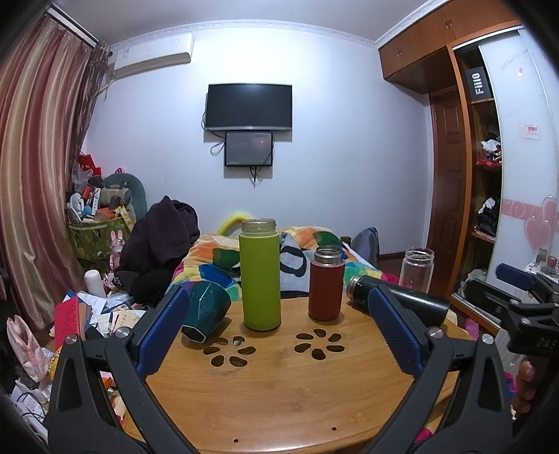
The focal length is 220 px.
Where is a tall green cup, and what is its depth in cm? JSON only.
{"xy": [259, 238], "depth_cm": 30.5}
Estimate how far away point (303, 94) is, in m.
1.703
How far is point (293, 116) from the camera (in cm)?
174.2
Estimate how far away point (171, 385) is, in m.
0.189
